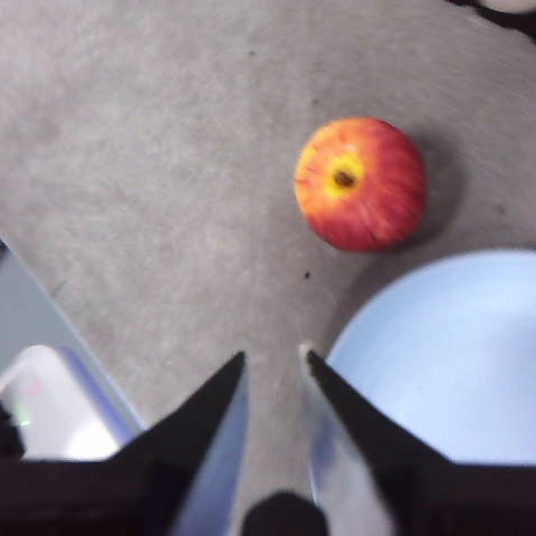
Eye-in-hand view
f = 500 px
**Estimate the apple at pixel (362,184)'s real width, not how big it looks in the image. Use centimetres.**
Somewhere near 7.1 cm.

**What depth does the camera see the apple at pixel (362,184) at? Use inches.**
10.2 in or so.

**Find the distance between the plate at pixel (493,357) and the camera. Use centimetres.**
I'd estimate 27.2 cm.

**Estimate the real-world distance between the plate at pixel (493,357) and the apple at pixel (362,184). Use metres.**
It comes to 0.117 m.

